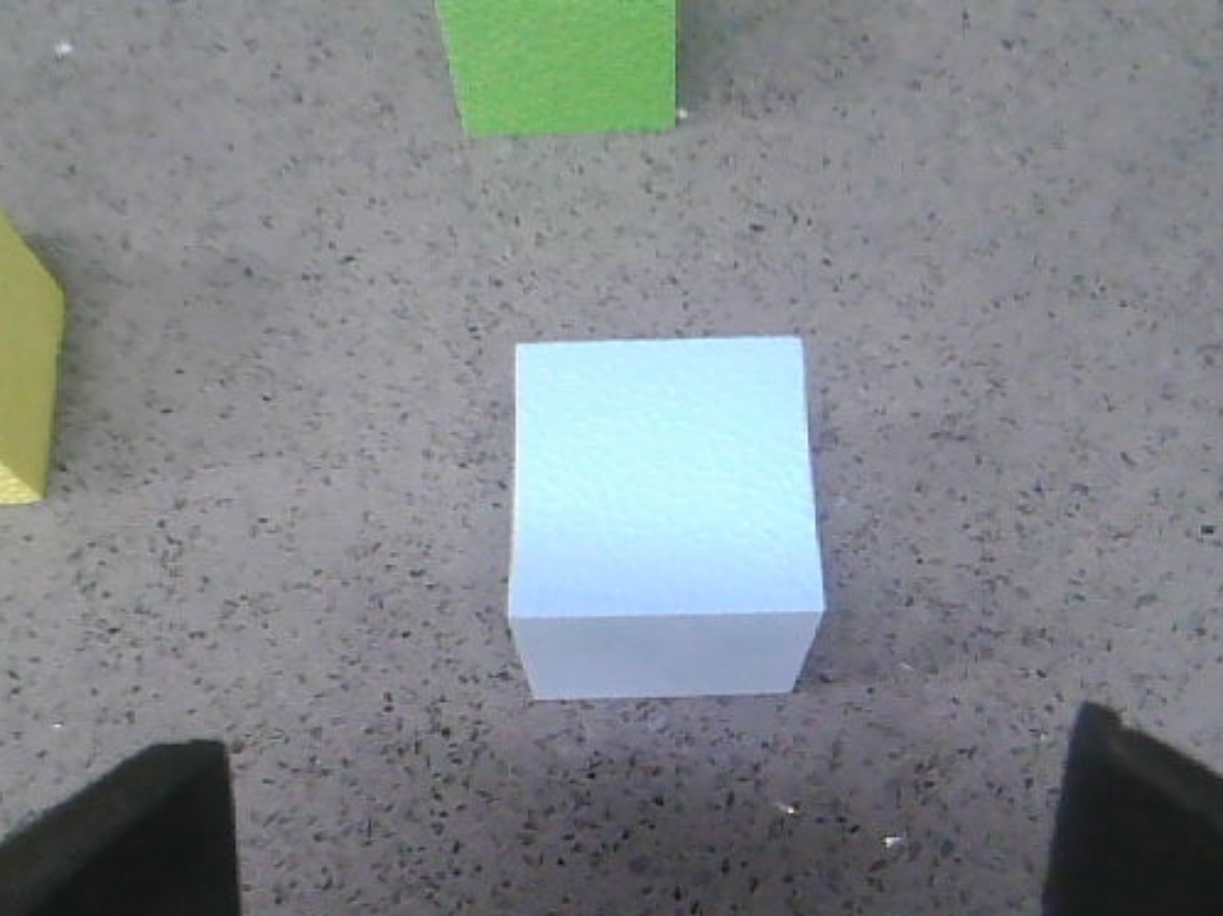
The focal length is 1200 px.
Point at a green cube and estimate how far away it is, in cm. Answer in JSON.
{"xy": [541, 67], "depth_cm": 32.5}
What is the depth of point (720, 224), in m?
0.334
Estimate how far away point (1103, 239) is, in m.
0.329
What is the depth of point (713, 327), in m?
0.320
